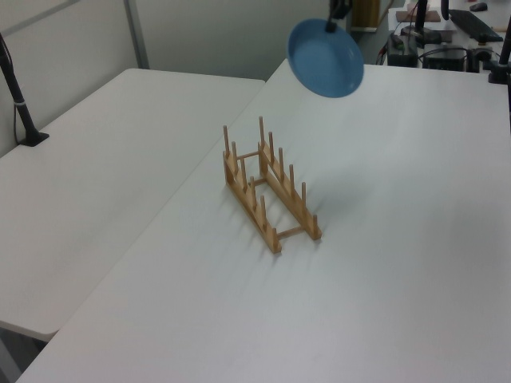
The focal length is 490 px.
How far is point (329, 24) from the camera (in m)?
1.116
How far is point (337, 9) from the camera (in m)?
1.052
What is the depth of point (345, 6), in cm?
103.2
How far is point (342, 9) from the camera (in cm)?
104.1
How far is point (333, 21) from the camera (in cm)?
110.3
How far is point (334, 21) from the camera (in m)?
1.109
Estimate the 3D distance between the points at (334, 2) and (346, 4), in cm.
4.8
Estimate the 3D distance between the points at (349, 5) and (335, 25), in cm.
8.3
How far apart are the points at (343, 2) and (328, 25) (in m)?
0.092
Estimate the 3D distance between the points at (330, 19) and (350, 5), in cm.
8.3
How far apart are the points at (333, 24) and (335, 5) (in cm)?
4.6
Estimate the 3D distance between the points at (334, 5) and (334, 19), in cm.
3.4
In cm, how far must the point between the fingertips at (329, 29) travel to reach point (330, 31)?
1.0
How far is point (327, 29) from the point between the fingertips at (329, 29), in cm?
1.2
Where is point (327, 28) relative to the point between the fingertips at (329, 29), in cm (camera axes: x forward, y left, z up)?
-1.3, 0.6, -0.1
